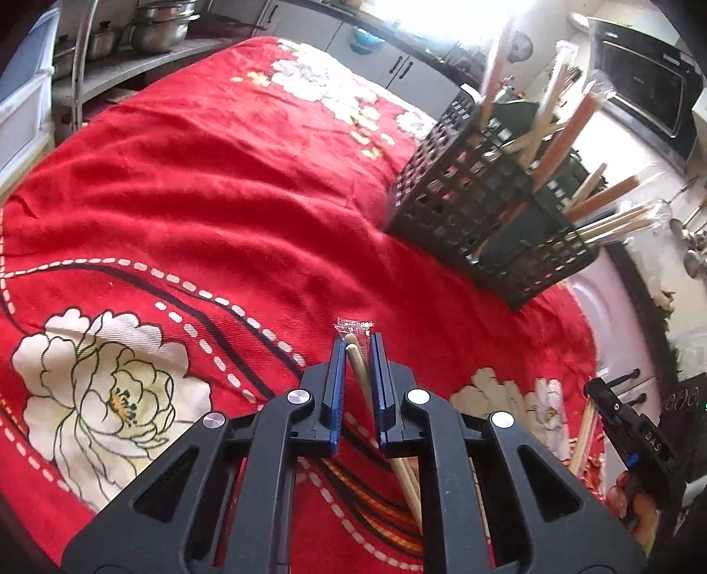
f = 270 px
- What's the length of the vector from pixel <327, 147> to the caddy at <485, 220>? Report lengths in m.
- 0.149 m
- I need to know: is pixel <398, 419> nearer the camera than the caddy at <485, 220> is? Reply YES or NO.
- YES
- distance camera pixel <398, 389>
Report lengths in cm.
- 8.4 cm
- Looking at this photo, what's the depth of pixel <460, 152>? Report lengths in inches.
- 5.7 in
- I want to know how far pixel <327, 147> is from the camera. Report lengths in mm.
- 223 mm
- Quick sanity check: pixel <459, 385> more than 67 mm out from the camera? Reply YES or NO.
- YES
